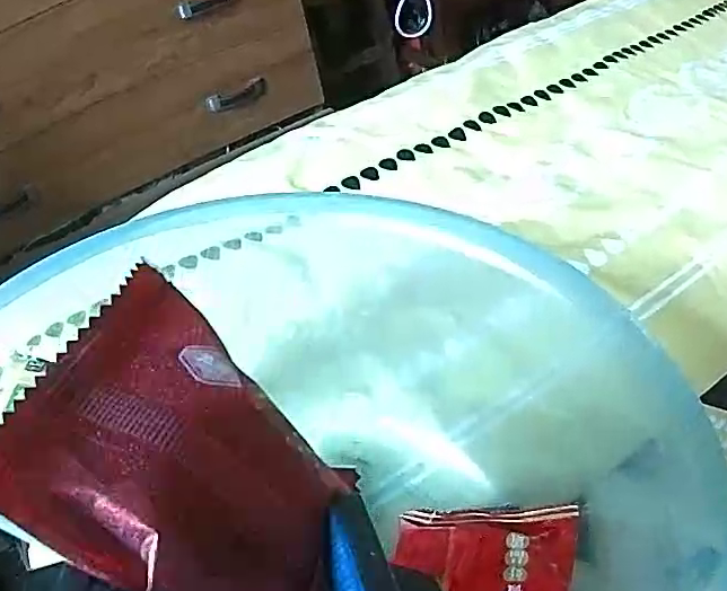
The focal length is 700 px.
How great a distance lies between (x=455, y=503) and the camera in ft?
1.097

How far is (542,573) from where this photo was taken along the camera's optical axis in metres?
0.258

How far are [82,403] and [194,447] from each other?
0.019 meters

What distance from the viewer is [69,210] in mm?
1066

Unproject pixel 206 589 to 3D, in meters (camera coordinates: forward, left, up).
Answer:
(0.098, 0.023, -0.045)

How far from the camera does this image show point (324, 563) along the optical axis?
11.1 centimetres

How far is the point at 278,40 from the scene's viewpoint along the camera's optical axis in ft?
3.729

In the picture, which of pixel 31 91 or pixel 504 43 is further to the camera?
pixel 31 91

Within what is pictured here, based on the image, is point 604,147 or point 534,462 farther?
point 604,147

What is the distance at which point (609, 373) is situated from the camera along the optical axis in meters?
0.264

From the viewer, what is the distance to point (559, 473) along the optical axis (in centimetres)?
32.9

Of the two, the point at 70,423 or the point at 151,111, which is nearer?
the point at 70,423

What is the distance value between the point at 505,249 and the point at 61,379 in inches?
9.13

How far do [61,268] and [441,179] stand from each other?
1.024ft

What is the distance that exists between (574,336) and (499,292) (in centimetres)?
4.1

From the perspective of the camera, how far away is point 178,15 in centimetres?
101.0

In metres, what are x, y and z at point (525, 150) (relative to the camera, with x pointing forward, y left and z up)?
(0.552, -0.136, 0.118)

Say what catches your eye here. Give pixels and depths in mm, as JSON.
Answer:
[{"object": "dark red foil packet", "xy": [158, 478], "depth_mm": 99}]
